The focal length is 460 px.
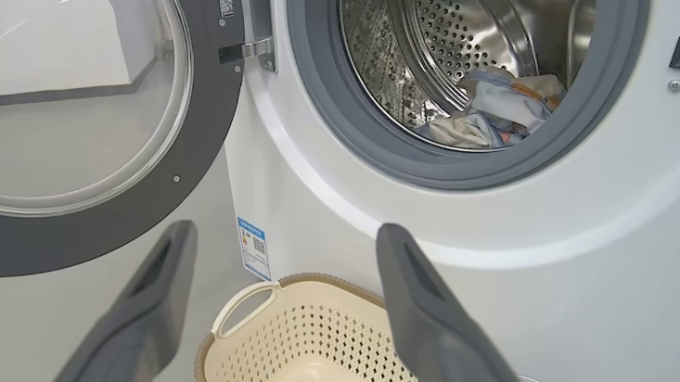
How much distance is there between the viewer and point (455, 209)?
47.4 cm

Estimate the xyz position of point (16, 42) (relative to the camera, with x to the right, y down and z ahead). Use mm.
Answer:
(-264, -122, 333)

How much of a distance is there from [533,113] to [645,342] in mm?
231

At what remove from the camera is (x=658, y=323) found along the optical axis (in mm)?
383

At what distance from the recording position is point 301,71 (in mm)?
508

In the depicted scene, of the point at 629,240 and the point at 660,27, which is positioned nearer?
the point at 660,27

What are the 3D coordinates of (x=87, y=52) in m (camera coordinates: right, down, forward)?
(-0.224, -0.123, 0.373)

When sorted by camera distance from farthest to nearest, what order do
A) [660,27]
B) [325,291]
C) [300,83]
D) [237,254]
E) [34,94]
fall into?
[237,254] > [325,291] > [300,83] > [34,94] > [660,27]

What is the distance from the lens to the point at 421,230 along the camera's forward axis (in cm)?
50.8

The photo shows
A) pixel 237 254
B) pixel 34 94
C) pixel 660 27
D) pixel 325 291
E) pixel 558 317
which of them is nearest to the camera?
pixel 660 27

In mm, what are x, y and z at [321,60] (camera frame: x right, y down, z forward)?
(-20, -145, 506)

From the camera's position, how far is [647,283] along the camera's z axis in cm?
37.6

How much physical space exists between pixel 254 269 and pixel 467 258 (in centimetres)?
38.3

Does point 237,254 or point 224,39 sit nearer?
point 224,39

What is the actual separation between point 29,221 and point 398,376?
0.442 m

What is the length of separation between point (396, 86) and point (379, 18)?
3.93 inches

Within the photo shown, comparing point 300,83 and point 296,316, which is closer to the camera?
point 300,83

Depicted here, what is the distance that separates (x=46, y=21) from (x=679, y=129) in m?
0.478

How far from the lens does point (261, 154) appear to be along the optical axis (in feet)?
1.955

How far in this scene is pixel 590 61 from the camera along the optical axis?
0.342 m

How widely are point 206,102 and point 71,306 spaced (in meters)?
0.468

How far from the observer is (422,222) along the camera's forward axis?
0.504 metres

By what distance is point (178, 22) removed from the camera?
0.424 meters
